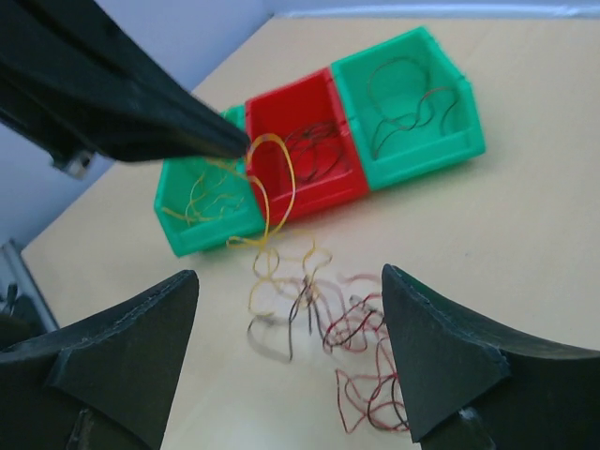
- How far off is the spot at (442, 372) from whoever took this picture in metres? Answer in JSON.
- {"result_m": 0.086}
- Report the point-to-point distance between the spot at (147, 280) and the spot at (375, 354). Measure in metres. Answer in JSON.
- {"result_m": 0.315}
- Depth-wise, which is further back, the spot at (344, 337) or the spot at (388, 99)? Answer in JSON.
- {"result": "spot at (388, 99)"}
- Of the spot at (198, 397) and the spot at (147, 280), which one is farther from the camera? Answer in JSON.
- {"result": "spot at (147, 280)"}
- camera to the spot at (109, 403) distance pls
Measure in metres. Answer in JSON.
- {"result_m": 0.081}
